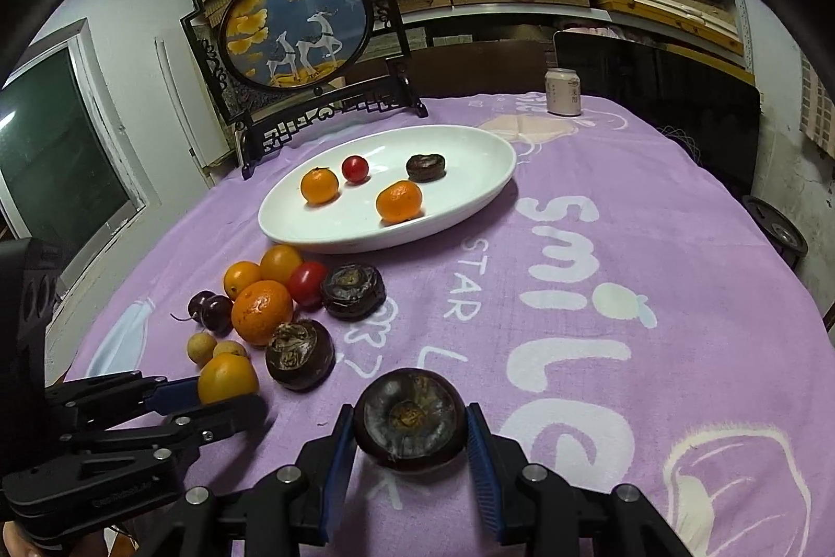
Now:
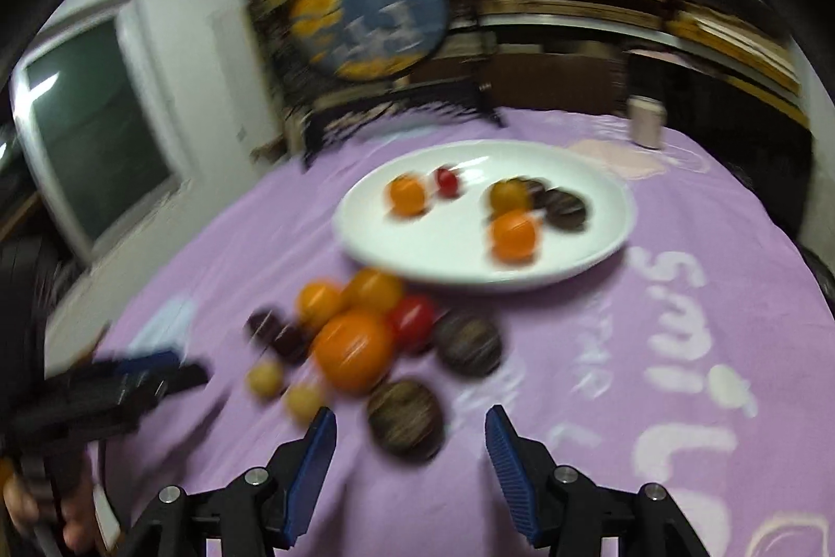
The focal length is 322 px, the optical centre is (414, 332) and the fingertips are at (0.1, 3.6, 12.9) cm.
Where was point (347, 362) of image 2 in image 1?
[252, 316]
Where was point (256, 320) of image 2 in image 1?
[194, 301]
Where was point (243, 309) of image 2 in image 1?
[188, 297]
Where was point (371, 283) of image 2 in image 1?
[278, 257]
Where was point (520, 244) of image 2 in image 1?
[402, 205]
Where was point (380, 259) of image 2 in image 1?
[285, 235]
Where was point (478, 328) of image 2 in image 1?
[355, 276]
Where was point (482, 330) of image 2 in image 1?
[358, 277]
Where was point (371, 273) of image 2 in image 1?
[279, 250]
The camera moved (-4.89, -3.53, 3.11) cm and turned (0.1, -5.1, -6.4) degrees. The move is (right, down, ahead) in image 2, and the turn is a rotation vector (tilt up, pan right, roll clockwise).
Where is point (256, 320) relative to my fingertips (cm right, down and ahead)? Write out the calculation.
In image 1: (194, 301)
Lens distortion: too large to triangulate
Depth ≈ 20.4 cm
Right of the camera ≈ -10.9 cm
Down from the camera ≈ -0.8 cm
From the fingertips = (right, down, depth) − fingertips = (-10.9, -0.8, 20.4) − (0.1, 3.6, 12.9) = (-11.0, -4.4, 7.5) cm
Would closing now pinch that exact spot? no
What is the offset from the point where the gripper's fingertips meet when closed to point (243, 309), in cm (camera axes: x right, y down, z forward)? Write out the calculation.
In image 1: (188, 297)
Lens distortion: too large to triangulate
Depth ≈ 24.5 cm
Right of the camera ≈ -14.4 cm
Down from the camera ≈ -1.9 cm
From the fingertips = (right, down, depth) − fingertips = (-14.4, -1.9, 24.5) − (0.1, 3.6, 12.9) = (-14.5, -5.5, 11.6) cm
Would closing now pinch that exact spot? no
